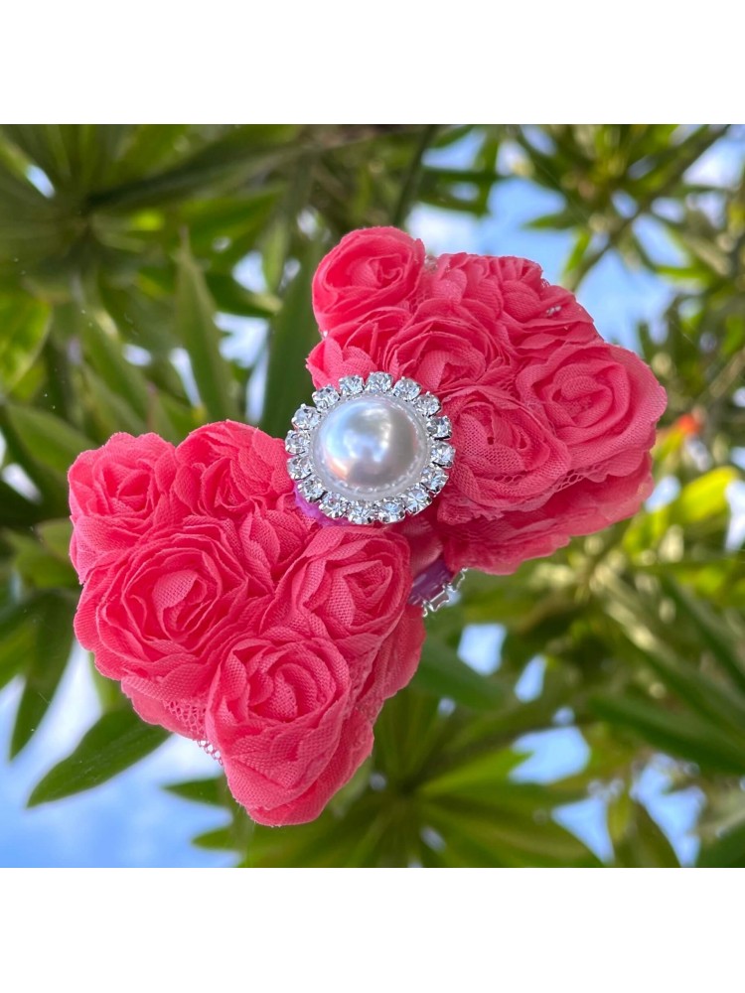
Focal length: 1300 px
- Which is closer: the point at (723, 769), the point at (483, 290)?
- The point at (483, 290)
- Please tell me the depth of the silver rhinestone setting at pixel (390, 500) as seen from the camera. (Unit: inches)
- Around 6.9 inches
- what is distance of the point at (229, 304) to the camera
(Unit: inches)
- Around 9.9 inches
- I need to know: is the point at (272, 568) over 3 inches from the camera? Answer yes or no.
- Yes
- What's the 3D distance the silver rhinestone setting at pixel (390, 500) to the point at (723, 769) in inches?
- Around 3.5 inches
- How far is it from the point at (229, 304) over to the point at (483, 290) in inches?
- Around 3.2 inches
